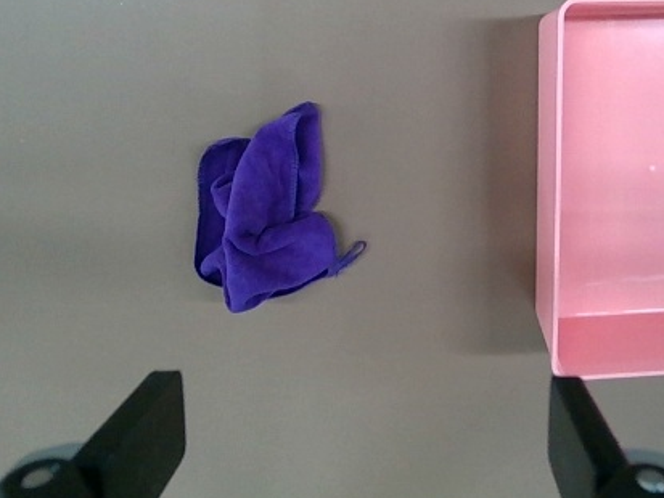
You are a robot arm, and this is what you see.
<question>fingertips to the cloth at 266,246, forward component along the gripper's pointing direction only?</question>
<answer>Roughly 37.9 cm.</answer>
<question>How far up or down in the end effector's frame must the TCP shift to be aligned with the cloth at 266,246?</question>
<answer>5.9 cm down.</answer>
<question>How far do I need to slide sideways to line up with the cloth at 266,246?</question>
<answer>11.5 cm to the left.</answer>
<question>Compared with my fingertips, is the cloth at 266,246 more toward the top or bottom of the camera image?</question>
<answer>Top.</answer>
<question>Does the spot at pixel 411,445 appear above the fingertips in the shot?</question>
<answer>No.</answer>
